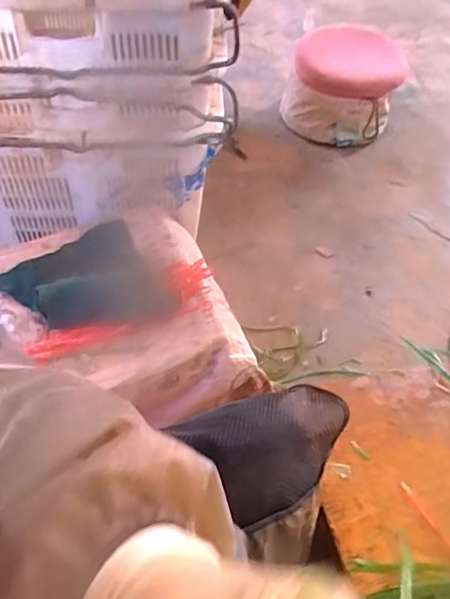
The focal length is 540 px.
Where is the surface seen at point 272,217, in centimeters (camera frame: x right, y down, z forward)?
(12.2, -21.2, 140.4)

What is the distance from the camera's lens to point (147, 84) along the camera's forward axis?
876 mm

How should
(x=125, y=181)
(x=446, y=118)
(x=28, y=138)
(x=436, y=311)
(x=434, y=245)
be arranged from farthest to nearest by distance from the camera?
1. (x=446, y=118)
2. (x=434, y=245)
3. (x=436, y=311)
4. (x=125, y=181)
5. (x=28, y=138)

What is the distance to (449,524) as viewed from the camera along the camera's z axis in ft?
1.911

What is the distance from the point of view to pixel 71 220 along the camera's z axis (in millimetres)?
1091

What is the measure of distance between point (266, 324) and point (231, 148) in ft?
1.976

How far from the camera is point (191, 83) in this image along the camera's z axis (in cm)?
86.6

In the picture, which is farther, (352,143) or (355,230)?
(352,143)

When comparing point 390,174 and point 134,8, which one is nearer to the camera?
point 134,8

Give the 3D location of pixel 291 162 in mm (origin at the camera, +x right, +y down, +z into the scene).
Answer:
(196, -403, 1602)

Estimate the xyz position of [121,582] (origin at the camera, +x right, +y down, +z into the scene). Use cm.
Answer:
(-3.4, 9.4, 17.7)

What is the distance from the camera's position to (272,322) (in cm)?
114.9

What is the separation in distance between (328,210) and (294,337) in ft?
1.717

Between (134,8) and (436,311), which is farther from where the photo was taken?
(436,311)

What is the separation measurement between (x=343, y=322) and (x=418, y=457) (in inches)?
21.64

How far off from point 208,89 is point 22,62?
0.294 m

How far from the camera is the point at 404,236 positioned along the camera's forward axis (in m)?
1.334

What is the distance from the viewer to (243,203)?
1379 mm

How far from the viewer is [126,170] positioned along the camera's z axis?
999 millimetres

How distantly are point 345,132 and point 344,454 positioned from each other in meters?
1.164

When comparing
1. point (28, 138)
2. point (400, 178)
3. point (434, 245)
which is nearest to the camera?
point (28, 138)

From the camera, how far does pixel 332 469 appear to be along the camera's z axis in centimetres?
61.5

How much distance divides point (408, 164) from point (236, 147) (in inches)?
19.58
